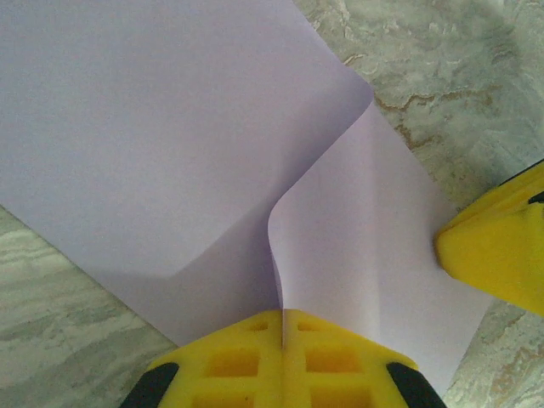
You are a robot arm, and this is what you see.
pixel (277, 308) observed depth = 3.9 in
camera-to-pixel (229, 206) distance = 3.7 in
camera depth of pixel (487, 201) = 4.8 in
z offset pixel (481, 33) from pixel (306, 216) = 1.6 in
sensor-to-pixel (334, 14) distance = 4.5 in
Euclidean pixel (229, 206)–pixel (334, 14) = 3.0 in
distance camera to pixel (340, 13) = 4.5 in
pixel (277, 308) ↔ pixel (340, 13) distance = 3.9 in
